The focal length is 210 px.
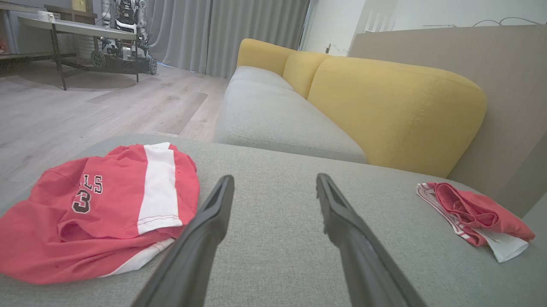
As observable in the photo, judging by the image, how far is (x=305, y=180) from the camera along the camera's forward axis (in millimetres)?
404

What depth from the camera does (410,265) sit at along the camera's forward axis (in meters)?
0.276

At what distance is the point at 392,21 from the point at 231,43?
2464 millimetres

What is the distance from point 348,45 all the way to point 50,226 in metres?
2.112

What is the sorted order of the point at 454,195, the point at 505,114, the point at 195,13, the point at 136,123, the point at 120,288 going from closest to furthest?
the point at 120,288, the point at 454,195, the point at 505,114, the point at 136,123, the point at 195,13

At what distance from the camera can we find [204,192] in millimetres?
313

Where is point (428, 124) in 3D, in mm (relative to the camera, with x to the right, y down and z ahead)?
(507, -127, 676)

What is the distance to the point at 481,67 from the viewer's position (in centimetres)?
75.1

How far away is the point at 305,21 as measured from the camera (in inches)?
128.47

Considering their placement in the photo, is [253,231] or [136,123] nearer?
[253,231]

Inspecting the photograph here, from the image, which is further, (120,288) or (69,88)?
(69,88)

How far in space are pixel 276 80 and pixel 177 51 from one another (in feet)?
7.737

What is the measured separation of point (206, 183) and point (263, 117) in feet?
1.619

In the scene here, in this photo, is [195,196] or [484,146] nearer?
[195,196]

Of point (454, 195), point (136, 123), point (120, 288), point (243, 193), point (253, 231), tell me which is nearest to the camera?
point (120, 288)

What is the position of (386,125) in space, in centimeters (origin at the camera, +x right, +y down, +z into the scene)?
(41.6, -13.7, 76.6)

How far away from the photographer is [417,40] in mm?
1079

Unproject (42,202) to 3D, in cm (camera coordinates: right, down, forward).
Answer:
(-24.6, 4.2, 20.8)

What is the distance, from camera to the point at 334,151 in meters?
0.734

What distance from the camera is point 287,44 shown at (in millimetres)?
3405

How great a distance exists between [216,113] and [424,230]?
1760 mm

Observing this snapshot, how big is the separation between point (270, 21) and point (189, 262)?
3.889 m

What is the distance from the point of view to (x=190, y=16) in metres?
3.089
